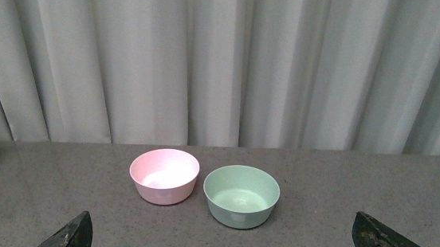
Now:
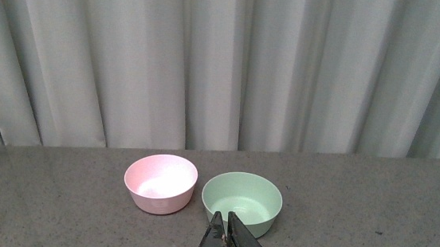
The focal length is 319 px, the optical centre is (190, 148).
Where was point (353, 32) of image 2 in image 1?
[349, 32]
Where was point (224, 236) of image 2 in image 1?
on the gripper
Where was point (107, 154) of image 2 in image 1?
[112, 150]
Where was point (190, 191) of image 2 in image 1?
[192, 183]
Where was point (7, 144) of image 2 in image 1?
[16, 140]
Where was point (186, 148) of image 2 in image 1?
[189, 144]
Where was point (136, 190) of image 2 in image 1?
[141, 182]
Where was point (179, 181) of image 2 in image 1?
[182, 173]
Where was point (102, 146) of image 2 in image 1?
[107, 141]
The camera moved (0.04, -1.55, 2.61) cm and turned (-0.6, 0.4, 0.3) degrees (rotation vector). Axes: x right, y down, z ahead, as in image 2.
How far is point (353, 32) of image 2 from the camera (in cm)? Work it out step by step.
In image 1: (349, 32)
Lens distortion: small
Corrected for the turn = (349, 32) rotated by (0.6, -0.4, -0.3) degrees = (346, 28)
Disparity in x = 346 - 353 = -7 px, too small to triangulate
Depth ~ 56.2 cm
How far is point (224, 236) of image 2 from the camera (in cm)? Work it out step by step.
In image 1: it moves with the camera, so can't triangulate
Depth ~ 8.6 cm
